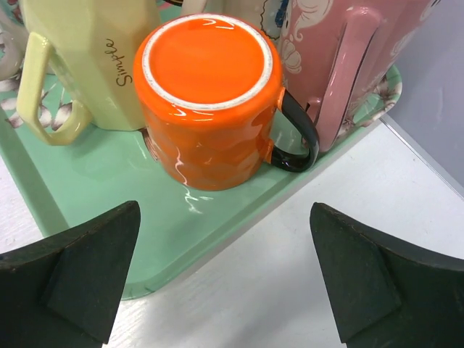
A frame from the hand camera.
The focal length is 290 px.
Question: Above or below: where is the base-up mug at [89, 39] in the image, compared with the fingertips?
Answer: Above.

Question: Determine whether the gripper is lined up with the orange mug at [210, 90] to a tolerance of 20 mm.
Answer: No.

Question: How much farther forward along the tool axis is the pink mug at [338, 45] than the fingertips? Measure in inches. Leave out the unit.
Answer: 3.2

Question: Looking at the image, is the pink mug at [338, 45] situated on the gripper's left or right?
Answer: right

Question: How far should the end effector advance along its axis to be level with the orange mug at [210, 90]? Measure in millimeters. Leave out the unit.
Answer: 46

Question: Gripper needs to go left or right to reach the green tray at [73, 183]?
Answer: left

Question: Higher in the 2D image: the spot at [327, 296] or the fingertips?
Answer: The fingertips.

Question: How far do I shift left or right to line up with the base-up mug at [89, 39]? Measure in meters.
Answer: left by 0.076

